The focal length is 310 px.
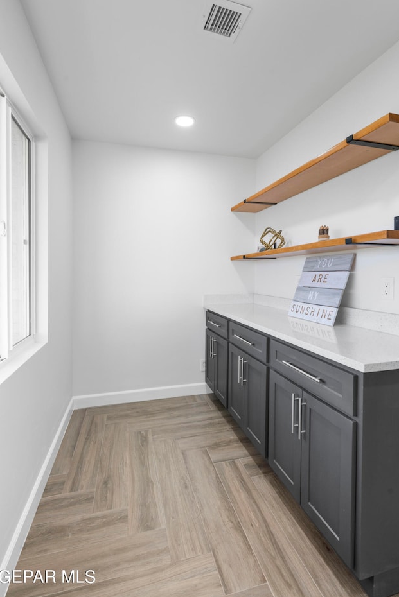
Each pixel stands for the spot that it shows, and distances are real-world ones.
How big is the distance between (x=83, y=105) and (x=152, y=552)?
109 inches

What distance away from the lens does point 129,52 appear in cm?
175

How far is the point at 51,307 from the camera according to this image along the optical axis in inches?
79.0

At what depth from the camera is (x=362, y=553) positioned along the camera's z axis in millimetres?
1173

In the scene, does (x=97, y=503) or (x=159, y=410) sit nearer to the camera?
(x=97, y=503)

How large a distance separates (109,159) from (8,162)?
1.65 metres

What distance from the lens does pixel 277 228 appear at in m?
2.92

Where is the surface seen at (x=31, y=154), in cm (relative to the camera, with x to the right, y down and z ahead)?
(-100, -85, 186)

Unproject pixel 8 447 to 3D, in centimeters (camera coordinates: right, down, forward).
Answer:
(-78, 61, 129)

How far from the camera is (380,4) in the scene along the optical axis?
1409 mm

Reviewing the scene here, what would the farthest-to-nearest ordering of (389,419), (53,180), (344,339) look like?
(53,180) > (344,339) > (389,419)

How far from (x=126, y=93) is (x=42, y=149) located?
0.71 meters

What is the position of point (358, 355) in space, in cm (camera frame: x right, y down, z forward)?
(63, 23, 123)

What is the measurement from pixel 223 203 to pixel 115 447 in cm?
242

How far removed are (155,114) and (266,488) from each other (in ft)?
8.78

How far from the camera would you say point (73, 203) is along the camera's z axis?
9.27ft

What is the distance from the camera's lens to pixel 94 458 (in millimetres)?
2129

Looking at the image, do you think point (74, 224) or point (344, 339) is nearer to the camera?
point (344, 339)

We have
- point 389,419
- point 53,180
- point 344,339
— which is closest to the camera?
point 389,419

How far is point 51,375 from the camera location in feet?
6.76

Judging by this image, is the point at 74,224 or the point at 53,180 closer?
the point at 53,180

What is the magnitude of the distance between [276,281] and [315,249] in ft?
2.94

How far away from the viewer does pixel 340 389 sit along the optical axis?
1.26 m
